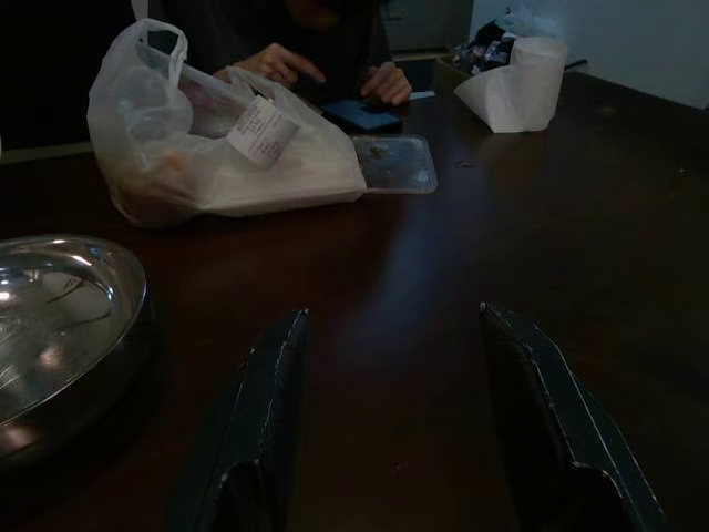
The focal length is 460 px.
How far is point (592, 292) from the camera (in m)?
0.366
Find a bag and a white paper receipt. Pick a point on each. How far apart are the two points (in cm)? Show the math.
Bag: pixel (161, 116), depth ≈ 44.6 cm
White paper receipt: pixel (261, 133), depth ≈ 41.7 cm
Difference in the image plane ≈ 10.9 cm
Depth difference = 44.6 − 41.7 = 2.9 cm
Distance = √(difference in the image plane² + depth difference²) = √(10.9² + 2.9²) = 11.3 cm
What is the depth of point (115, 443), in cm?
25.9
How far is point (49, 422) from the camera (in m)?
0.218
